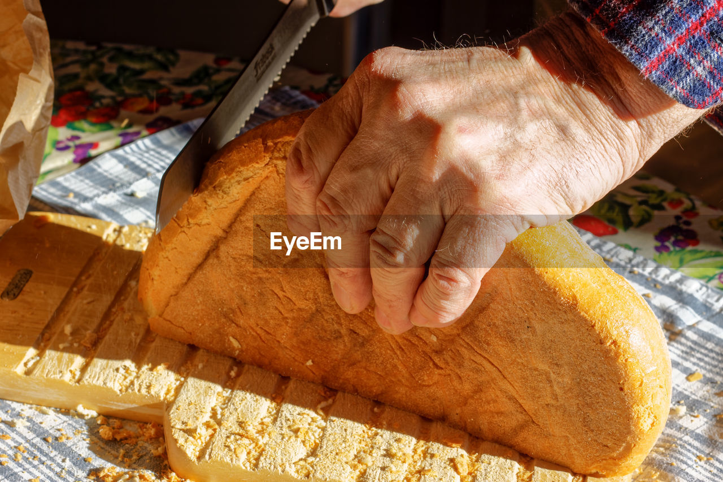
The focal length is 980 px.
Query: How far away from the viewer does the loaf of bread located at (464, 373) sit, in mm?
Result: 497 mm
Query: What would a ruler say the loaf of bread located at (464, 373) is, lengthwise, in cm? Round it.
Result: 27 cm
